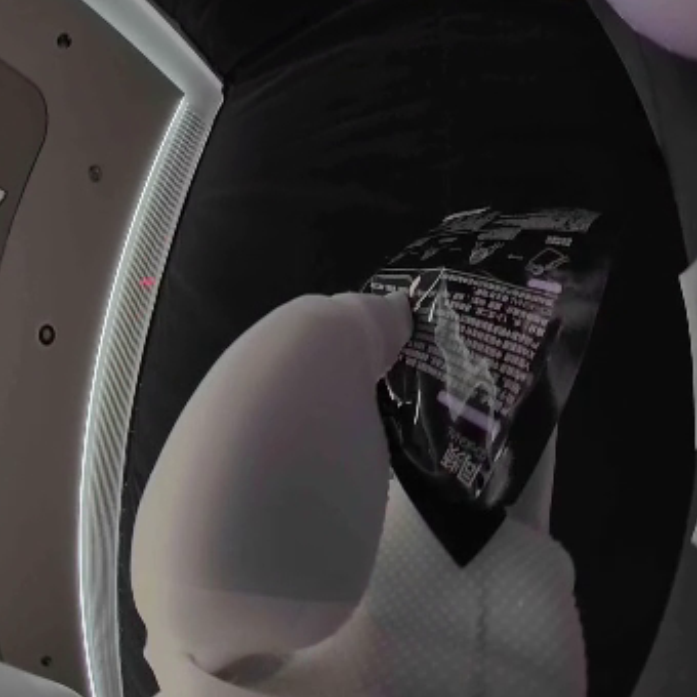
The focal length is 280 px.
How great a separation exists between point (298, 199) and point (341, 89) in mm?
395

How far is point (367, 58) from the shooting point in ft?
2.62

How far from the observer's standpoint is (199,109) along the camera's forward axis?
43.29 inches

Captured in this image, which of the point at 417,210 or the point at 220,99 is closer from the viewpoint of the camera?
the point at 417,210

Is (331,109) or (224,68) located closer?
(331,109)

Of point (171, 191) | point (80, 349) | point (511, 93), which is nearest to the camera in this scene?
point (511, 93)

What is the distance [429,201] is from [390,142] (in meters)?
0.21

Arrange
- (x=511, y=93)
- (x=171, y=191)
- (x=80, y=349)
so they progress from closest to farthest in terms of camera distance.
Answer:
(x=511, y=93)
(x=80, y=349)
(x=171, y=191)

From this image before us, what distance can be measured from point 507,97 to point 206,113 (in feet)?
4.55

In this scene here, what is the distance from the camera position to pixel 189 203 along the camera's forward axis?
43.53 inches

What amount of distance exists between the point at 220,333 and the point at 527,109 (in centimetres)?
105.5

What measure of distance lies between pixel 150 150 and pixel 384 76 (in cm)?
103.9

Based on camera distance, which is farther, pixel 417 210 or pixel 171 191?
pixel 171 191

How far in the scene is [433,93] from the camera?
665mm

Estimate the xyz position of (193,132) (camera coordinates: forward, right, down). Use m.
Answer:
(1.104, -0.774, -0.884)

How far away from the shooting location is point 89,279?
80.3cm

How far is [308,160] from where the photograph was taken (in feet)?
2.72

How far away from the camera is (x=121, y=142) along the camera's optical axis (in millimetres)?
809

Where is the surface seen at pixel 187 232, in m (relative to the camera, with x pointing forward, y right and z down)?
(1.062, -0.713, -0.415)

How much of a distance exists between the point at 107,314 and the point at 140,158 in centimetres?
57.6

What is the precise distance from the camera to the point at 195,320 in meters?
0.92

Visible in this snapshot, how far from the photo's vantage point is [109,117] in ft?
2.38

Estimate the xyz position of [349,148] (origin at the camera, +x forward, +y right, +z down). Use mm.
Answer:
(764, 8, -489)
